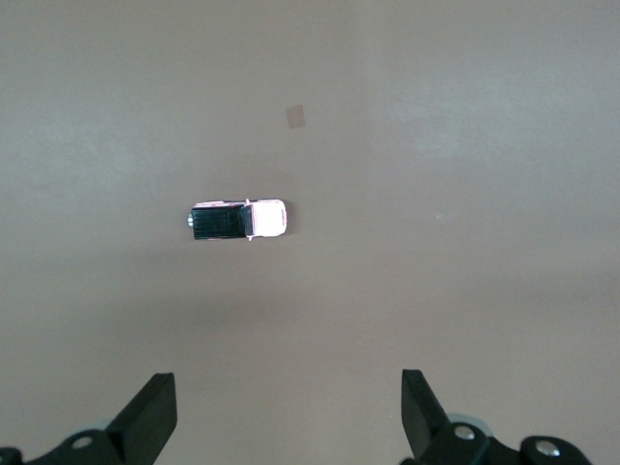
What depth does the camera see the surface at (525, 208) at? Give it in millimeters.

Close to 538 mm.

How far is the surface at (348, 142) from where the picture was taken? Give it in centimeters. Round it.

That's 54 cm.

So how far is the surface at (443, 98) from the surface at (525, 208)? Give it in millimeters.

Looks like 196 mm.

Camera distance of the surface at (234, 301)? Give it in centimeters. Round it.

That's 58 cm.

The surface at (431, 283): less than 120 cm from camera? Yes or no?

Yes

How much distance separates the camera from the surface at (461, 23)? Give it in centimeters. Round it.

Close to 51 cm.

